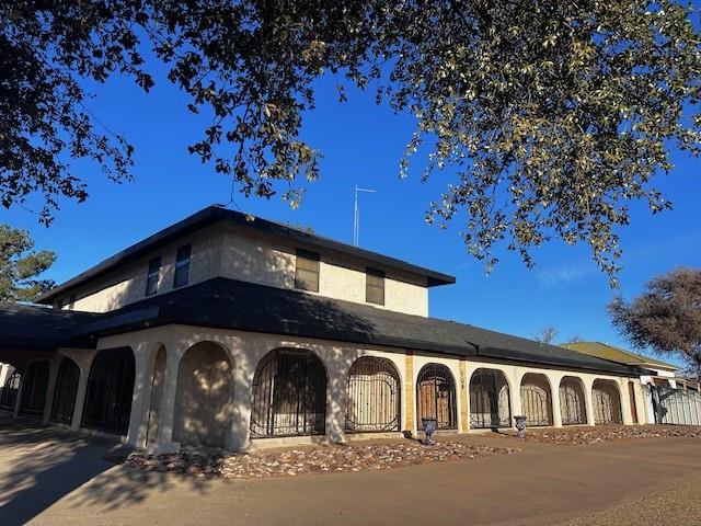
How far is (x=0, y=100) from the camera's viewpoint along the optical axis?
27.0 feet

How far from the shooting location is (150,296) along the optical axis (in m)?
18.3

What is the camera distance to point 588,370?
24.0m

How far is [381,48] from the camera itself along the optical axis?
8070 mm

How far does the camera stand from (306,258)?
17.8 metres

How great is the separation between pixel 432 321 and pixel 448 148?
14887 mm

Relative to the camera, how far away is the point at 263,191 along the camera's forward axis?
673cm

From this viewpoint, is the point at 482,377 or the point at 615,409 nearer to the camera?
the point at 482,377

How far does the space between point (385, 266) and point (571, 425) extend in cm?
1117

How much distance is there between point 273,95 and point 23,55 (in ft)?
15.0

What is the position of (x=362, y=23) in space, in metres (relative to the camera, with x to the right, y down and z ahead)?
(0.16, -3.26, 7.15)

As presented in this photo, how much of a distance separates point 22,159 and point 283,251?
893 centimetres

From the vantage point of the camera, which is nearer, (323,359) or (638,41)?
(638,41)

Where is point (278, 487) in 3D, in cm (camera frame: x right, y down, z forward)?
(-117, 365, 855)

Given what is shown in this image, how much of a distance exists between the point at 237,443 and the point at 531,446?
28.8 ft

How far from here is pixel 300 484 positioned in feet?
28.8

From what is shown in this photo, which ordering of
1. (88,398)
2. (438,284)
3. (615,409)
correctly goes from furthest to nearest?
(615,409) > (438,284) > (88,398)

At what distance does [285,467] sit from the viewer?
1027 centimetres

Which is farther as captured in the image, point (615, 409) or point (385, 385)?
point (615, 409)

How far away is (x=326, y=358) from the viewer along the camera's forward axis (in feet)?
47.3

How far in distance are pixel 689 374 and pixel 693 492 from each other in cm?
3458

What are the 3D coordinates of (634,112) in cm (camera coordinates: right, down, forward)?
(340, -180, 628)

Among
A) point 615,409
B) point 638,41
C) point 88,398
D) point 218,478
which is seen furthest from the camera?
point 615,409
